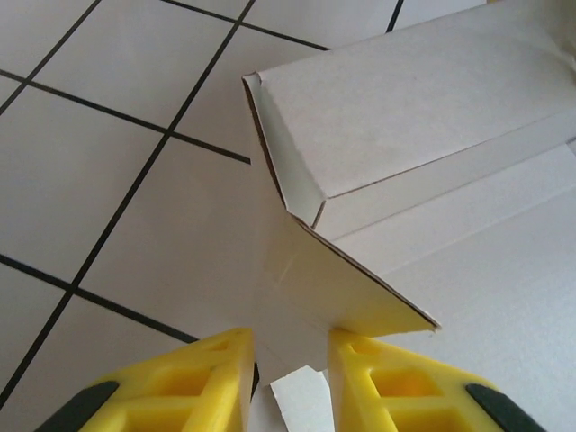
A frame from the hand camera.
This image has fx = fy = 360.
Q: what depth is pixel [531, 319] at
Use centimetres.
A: around 17.3 centimetres
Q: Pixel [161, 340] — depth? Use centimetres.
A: around 16.7 centimetres
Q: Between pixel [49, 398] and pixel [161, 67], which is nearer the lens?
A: pixel [49, 398]
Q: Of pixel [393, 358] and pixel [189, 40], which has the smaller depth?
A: pixel [393, 358]
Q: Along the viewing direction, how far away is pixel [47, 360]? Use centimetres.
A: around 16.2 centimetres
